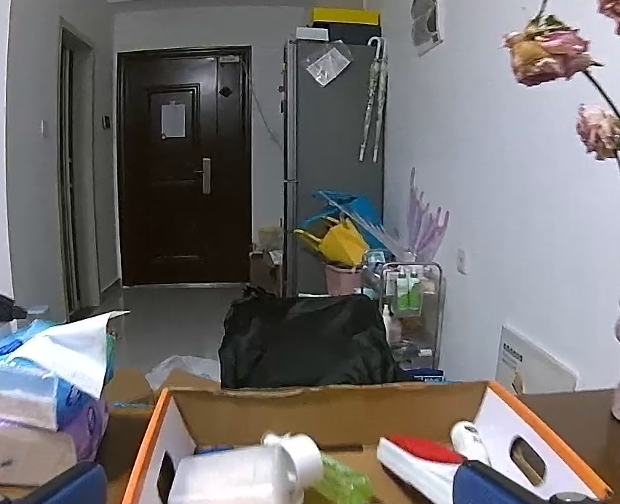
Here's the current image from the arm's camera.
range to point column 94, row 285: 3.8 meters
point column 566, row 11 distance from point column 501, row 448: 1.2 meters
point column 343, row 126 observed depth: 3.0 meters
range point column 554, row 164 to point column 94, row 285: 3.4 meters
